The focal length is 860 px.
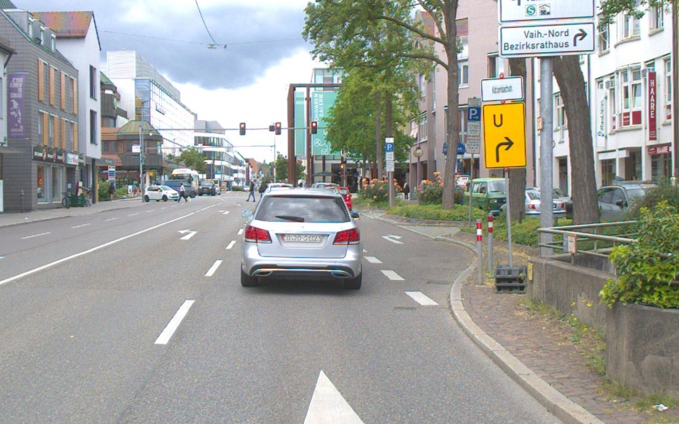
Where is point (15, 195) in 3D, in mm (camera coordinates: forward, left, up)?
(46809, 17920, 868)

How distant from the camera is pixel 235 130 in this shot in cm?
7321

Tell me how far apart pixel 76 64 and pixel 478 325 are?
5619cm

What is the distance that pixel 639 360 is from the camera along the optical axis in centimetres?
640

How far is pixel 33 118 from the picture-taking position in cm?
4706

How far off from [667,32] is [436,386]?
37.0 meters

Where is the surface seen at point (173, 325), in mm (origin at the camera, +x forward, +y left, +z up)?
(9342, 1814, -1179)

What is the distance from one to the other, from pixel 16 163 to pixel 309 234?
3907 centimetres

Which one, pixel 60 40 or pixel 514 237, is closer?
pixel 514 237

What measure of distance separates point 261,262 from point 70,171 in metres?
48.6

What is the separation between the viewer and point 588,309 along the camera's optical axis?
905 centimetres

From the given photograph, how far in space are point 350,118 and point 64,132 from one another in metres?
19.9

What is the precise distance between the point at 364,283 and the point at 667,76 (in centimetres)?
3208

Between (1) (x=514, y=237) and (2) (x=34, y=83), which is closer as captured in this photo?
(1) (x=514, y=237)

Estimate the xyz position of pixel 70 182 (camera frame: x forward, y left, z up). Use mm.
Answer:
(57266, 18188, 1919)

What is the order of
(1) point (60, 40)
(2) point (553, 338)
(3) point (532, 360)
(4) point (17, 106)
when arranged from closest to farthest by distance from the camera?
1. (3) point (532, 360)
2. (2) point (553, 338)
3. (4) point (17, 106)
4. (1) point (60, 40)

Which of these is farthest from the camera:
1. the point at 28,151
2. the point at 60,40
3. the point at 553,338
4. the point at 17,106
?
the point at 60,40

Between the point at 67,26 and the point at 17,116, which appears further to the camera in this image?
the point at 67,26

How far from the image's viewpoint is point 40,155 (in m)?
48.1

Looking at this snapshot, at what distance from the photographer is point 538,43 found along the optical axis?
13.6 meters

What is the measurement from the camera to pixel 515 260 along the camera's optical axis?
1713 cm

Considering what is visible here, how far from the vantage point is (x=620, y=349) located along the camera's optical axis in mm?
6670

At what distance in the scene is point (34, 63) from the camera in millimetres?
47333
